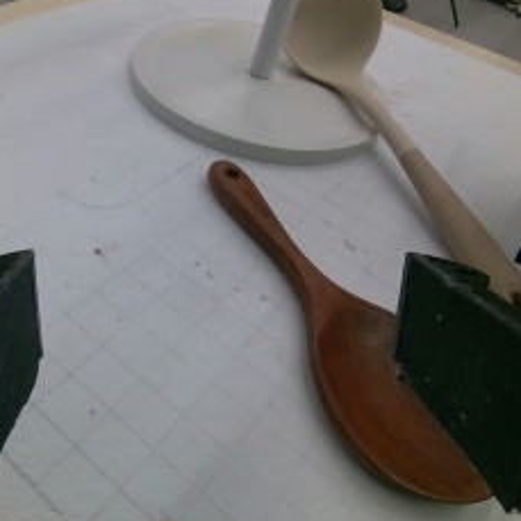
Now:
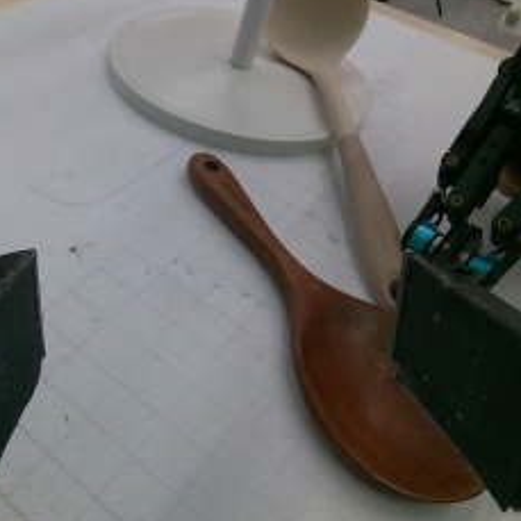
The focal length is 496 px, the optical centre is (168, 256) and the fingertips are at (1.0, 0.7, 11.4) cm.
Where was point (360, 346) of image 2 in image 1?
[376, 351]
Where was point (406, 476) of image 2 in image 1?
[420, 477]
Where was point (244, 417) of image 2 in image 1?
[262, 416]
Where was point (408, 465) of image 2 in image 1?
[422, 466]
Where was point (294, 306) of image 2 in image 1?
[312, 310]
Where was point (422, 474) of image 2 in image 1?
[435, 475]
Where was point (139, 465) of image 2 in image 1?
[162, 459]
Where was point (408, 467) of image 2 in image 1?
[422, 468]
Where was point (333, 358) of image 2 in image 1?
[349, 361]
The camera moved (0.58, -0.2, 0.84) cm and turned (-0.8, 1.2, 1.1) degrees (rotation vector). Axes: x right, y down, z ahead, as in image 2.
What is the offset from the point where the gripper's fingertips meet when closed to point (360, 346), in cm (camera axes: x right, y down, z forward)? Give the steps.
In image 1: (376, 351)
Lens distortion: small
With the camera's turn undone = (376, 351) rotated by (0.8, -1.2, -1.1) degrees = (365, 339)
Parallax in y = 339 - 346 = -7 px, too small to triangulate
Estimated depth: about 22.1 cm
Right of the camera = (x - centre x) * depth / focal length = (360 - 168) * 22.1 / 496 = 8.6 cm
Down from the camera = (y - centre y) * depth / focal length = (346 - 256) * 22.1 / 496 = 4.0 cm
Offset = (right, down, depth) - fingertips = (8.6, 4.0, 22.1) - (1.0, 0.7, 11.4) = (7.6, 3.3, 10.7) cm
Between the fingers? no
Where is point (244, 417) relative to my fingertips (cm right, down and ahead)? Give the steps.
In image 1: (262, 416)
Lens distortion: small
With the camera's turn undone = (262, 416) rotated by (0.8, -1.2, -1.1) degrees = (254, 406)
Parallax in y = 406 - 417 = -11 px
Pixels from centre = 406 - 256 = 150 px
Depth = (focal length * move down - pixels from centre * move ahead) / parallax = (496 * (-0.2) - 150 * 0.84) / (-11) = (-99.2 - 126) / (-11) = -225.2 / (-11) = 20.5 cm
Right of the camera = (x - centre x) * depth / focal length = (244 - 168) * 20.5 / 496 = 3.1 cm
Down from the camera = (y - centre y) * depth / focal length = (417 - 256) * 20.5 / 496 = 6.7 cm
Offset = (right, down, depth) - fingertips = (3.1, 6.7, 20.5) - (1.0, 0.7, 11.4) = (2.1, 6.0, 9.1) cm
Between the fingers? no
